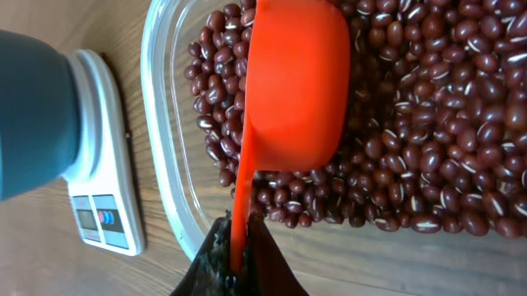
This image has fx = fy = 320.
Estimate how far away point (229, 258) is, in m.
0.069
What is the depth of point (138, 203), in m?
0.312
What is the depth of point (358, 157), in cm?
11.1
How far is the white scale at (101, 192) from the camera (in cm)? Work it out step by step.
Actual span: about 21.1 cm
Opposite edges: (75, 51), (111, 250)
Span in pixels = sqrt((111 - 75)^2 + (250 - 51)^2) = 202 px
Depth = focal length * actual span / span in pixels = 320 * 21.1 / 202 = 33.4 cm
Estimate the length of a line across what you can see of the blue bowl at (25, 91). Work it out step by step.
Actual span: about 13.8 cm
Opposite edges: (18, 34), (36, 187)
Span in pixels = sqrt((36 - 18)^2 + (187 - 34)^2) = 154 px
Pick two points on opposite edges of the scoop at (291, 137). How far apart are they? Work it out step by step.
Actual span: about 2.9 cm
Opposite edges: (243, 133), (338, 142)
Span in pixels = sqrt((338 - 243)^2 + (142 - 133)^2) = 95 px
